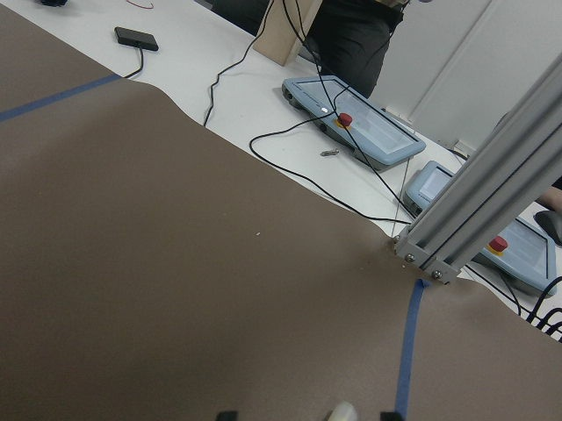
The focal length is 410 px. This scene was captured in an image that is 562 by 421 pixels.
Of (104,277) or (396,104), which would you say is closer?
(104,277)

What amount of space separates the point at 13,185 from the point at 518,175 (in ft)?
1.333

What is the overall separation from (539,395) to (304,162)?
0.479 meters

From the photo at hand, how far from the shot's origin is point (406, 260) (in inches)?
16.73

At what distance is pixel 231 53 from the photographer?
948 mm

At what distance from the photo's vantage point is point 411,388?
12.49 inches

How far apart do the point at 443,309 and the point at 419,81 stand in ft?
6.603

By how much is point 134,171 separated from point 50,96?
12.2 centimetres

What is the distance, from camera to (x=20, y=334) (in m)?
0.230

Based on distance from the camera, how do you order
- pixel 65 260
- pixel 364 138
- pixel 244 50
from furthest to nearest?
1. pixel 244 50
2. pixel 364 138
3. pixel 65 260

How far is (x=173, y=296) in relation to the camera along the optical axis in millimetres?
289

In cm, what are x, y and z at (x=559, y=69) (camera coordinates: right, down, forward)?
(21.3, -10.9, 31.0)

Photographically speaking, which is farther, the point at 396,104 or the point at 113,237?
the point at 396,104

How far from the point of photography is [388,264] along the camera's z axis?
420 mm

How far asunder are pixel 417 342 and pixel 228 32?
3.045ft

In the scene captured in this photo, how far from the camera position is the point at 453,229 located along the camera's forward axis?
0.394 m

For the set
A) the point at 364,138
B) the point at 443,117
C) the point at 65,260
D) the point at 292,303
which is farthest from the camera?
the point at 443,117

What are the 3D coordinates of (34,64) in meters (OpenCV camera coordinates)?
(-0.255, -0.153, 0.420)

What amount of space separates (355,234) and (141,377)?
0.863 feet

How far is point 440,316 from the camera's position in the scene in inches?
15.56

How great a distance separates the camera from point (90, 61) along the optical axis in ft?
1.534

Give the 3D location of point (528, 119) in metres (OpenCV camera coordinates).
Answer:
(0.201, -0.075, 0.330)

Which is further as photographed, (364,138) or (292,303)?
(364,138)
